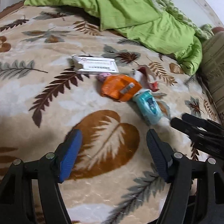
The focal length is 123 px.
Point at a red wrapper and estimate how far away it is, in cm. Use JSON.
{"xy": [147, 76], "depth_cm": 28.6}
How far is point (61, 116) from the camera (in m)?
0.19
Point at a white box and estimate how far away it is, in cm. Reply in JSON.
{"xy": [95, 65], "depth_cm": 28.9}
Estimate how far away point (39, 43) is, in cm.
26.3
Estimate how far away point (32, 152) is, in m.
0.13
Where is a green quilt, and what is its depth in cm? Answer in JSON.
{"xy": [125, 4], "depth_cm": 41.1}
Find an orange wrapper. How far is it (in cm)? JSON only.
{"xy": [119, 88], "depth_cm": 24.9}
